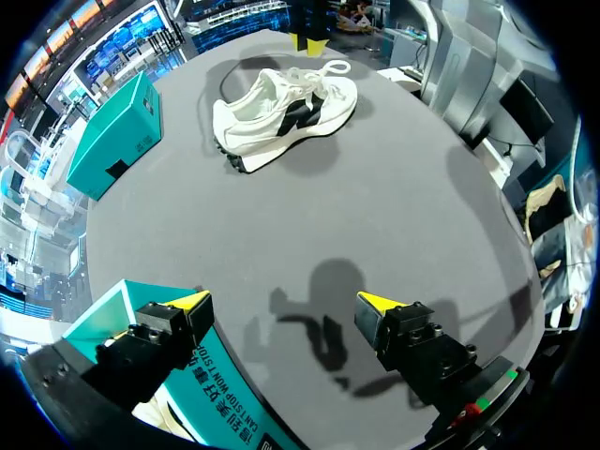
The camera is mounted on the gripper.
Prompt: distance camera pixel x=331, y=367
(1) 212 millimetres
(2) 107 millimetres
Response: 1

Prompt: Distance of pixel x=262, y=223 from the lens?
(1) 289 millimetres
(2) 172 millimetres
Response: 1

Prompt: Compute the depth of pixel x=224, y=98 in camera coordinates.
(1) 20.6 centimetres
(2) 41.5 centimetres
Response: 2

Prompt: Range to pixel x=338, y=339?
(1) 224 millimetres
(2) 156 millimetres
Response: 1

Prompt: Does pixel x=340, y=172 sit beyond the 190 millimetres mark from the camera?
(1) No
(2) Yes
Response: 2

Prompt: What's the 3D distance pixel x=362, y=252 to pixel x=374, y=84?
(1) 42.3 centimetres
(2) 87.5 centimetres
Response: 1

